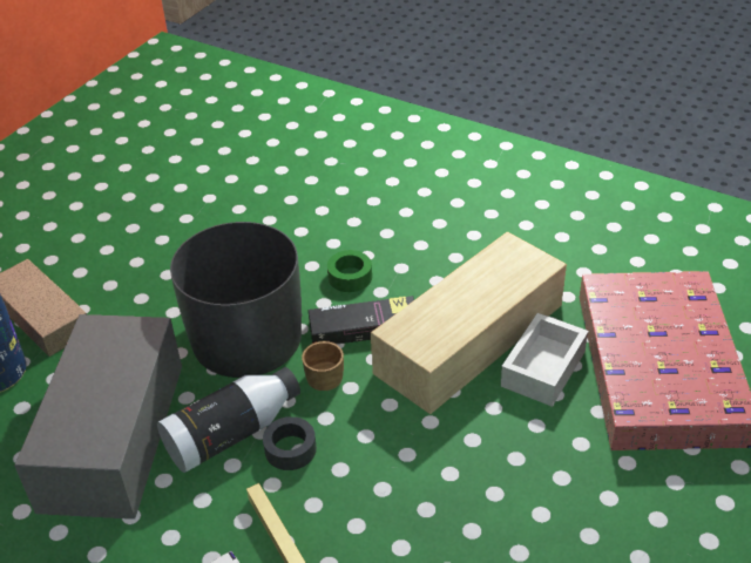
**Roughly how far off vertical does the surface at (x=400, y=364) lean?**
roughly 0°

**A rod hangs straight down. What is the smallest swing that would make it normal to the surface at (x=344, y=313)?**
roughly 0°

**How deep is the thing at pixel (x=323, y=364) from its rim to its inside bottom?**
roughly 2.6 cm

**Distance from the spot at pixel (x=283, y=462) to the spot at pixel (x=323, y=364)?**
roughly 13.3 cm

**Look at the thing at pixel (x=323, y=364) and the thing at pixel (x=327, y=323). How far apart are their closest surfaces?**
roughly 2.3 cm

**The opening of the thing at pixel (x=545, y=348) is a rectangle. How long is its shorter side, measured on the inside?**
roughly 4.2 cm

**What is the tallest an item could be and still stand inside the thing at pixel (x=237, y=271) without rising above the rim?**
roughly 10.3 cm

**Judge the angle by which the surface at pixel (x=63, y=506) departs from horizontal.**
roughly 90°

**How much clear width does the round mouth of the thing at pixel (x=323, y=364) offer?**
roughly 3.7 cm

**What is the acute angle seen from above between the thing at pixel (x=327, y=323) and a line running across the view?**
roughly 9°

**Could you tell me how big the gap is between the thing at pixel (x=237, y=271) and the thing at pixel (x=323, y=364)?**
roughly 2.2 cm

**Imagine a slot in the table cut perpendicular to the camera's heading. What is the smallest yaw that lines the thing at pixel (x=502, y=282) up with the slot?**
roughly 45°

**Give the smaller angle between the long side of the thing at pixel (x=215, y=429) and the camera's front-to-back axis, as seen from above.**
roughly 55°

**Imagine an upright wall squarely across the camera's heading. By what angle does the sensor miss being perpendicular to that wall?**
roughly 48°

